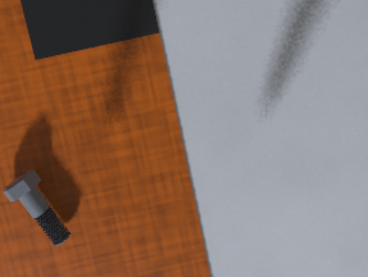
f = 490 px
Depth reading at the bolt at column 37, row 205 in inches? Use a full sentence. Along the camera's viewing axis, the bolt at column 37, row 205 is 5.2 inches out.
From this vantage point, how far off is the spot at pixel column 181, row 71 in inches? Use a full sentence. The depth of the spot at pixel column 181, row 71 is 5.5 inches.
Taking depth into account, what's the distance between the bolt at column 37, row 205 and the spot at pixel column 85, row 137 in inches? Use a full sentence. The spot at pixel column 85, row 137 lies at a distance from the bolt at column 37, row 205 of about 0.9 inches.
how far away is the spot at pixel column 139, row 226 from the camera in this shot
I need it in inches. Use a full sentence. The camera is separated from the spot at pixel column 139, row 226 by 5.7 inches.
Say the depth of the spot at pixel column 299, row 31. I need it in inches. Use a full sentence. Relative to the camera, the spot at pixel column 299, row 31 sits at a depth of 5.6 inches.
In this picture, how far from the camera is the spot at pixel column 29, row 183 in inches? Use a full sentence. The spot at pixel column 29, row 183 appears at a camera distance of 5.1 inches.
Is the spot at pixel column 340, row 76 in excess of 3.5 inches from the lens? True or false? true
